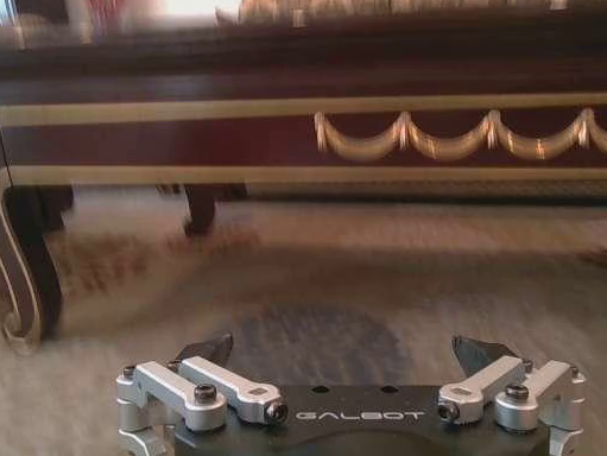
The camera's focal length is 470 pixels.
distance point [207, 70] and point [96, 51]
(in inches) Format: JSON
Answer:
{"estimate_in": 6.0}
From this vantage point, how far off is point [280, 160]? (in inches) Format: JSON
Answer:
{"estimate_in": 25.7}
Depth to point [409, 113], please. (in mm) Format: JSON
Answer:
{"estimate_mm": 595}
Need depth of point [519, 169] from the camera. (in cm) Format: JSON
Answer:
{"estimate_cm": 60.1}
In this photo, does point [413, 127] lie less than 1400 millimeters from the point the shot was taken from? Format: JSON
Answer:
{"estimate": true}
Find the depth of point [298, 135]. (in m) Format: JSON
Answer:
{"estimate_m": 0.633}
